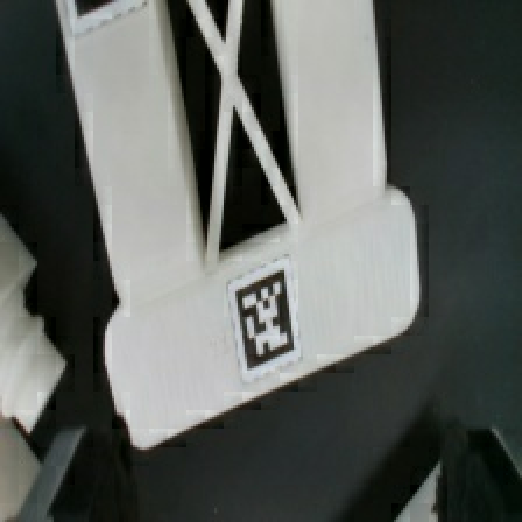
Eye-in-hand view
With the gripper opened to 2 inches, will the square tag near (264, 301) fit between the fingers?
Yes
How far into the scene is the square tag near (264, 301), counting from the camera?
5.7 inches
